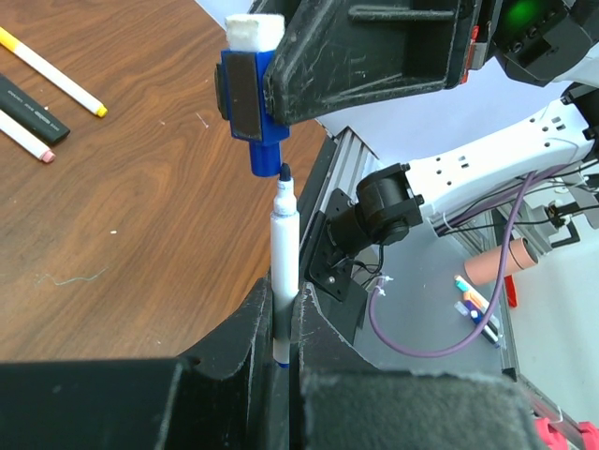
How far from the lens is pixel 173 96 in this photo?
1.553 ft

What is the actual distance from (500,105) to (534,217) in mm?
810

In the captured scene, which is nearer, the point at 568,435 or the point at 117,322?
the point at 117,322

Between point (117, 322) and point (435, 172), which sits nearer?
point (117, 322)

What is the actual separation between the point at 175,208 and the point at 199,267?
0.233ft

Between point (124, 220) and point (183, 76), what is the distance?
254mm

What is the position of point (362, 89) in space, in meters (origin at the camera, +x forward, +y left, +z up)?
(0.113, -0.018, 0.043)

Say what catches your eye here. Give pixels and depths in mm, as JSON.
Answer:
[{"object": "white pen", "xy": [284, 262], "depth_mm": 118}, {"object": "black highlighter", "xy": [33, 111], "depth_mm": 328}, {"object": "blue pen cap", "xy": [255, 112], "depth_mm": 89}]

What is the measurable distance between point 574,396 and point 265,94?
2576 mm

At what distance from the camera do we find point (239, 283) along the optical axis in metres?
0.411

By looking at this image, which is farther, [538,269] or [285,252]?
[538,269]

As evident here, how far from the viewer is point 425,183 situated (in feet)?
1.449

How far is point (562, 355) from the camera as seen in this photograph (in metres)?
2.160

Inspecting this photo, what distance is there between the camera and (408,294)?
2.047ft

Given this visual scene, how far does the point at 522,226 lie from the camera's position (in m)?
1.260

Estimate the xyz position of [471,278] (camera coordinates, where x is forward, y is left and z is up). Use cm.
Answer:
(82.4, -37.6, -11.5)

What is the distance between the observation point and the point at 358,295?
1.749 ft

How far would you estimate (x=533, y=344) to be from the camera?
7.696ft
